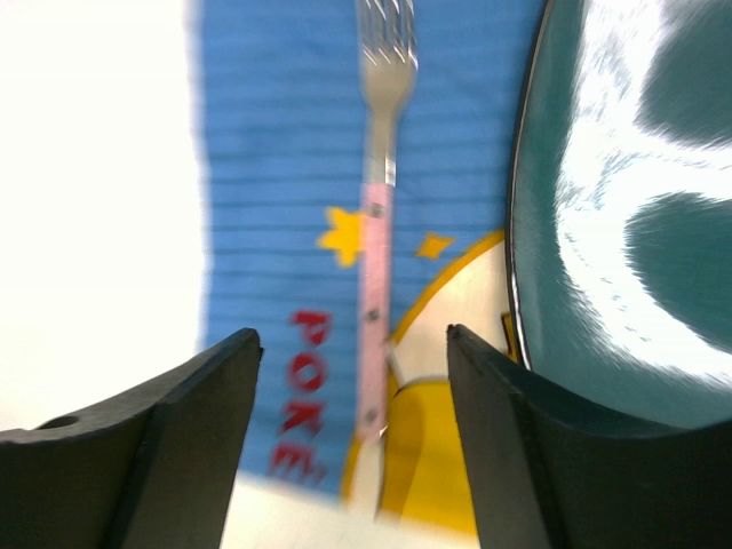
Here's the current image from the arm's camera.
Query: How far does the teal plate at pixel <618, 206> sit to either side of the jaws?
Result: 4.1 inches right
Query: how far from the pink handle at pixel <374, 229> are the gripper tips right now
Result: ~3.1 inches
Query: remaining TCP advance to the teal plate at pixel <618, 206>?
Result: ~2.2 inches
